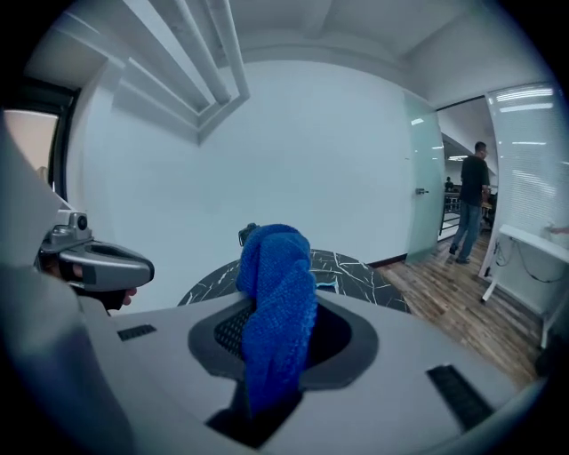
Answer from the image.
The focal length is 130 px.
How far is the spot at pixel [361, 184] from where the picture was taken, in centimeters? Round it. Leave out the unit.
128
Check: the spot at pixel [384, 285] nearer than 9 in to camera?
No.
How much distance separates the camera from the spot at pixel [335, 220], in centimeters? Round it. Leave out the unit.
135
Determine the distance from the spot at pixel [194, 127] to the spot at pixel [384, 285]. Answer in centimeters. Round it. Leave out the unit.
187
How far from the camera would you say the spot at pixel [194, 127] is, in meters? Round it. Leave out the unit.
1.02
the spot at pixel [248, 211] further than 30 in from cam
Yes.
